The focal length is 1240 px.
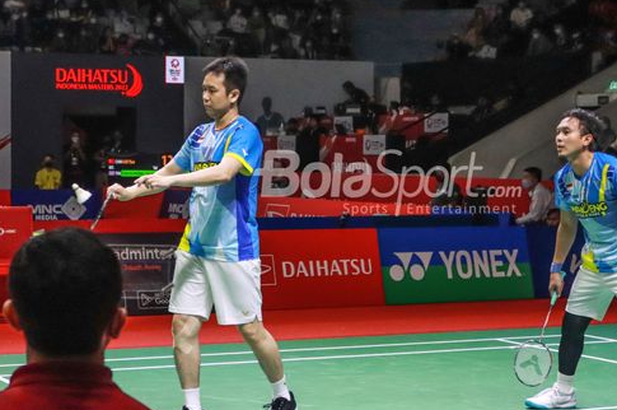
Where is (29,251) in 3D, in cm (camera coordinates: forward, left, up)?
(229, 52, -9)

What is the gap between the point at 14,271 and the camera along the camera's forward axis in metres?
2.29

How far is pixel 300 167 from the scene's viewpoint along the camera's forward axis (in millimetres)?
25235

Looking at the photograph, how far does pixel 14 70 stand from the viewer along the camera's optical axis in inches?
1049

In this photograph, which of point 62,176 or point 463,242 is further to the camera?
point 62,176

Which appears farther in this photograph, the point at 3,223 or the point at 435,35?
the point at 435,35

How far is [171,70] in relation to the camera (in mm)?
27986

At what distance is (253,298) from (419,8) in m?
26.3

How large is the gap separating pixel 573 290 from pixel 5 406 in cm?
635

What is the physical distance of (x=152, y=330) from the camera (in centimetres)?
1215

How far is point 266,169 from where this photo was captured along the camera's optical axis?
74.9ft

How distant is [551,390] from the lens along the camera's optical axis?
8.33 metres

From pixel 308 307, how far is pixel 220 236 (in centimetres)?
674

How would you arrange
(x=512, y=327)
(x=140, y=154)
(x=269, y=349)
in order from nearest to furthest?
(x=269, y=349) < (x=512, y=327) < (x=140, y=154)

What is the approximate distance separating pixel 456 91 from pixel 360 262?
14781 millimetres

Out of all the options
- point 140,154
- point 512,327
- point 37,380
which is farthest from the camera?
point 140,154

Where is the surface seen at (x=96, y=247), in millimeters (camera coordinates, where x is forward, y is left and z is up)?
(2306, 396, -80)

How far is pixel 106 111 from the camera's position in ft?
92.2

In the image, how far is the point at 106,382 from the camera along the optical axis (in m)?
2.28

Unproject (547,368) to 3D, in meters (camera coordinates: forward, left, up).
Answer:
(8.19, -1.59, -1.09)

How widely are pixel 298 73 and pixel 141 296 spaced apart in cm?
1718

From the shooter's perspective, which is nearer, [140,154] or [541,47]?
[140,154]

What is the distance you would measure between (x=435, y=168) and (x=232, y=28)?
9.04 meters
